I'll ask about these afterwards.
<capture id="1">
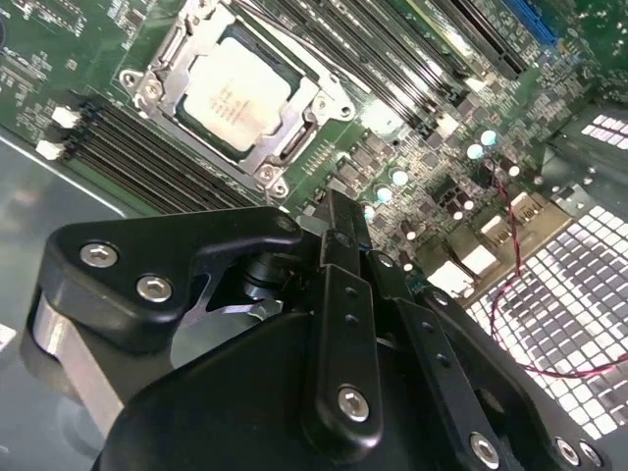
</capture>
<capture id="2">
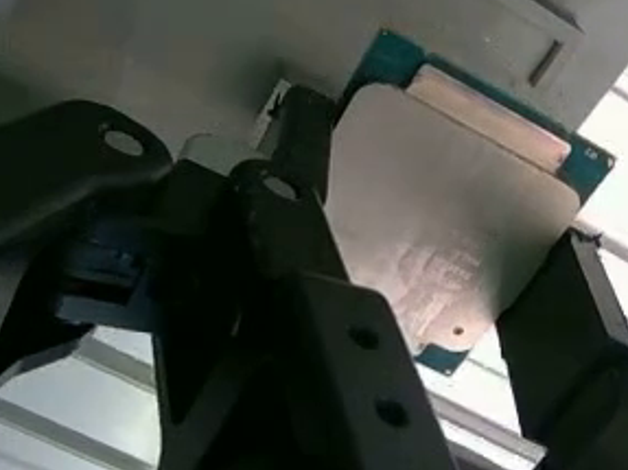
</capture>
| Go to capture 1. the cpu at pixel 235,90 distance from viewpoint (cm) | 19.0 |
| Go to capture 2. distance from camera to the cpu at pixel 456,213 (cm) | 14.0 |
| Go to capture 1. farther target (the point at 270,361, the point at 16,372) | point at 16,372 |
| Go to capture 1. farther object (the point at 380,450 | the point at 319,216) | point at 319,216 |
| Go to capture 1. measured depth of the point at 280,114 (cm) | 19.7 |
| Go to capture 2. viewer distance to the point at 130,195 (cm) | 10.2 |
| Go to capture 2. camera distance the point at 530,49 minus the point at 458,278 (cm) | 5.7 |
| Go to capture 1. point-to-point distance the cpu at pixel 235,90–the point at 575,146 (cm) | 17.4 |
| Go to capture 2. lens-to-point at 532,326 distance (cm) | 14.1 |
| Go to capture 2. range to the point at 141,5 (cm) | 21.7 |
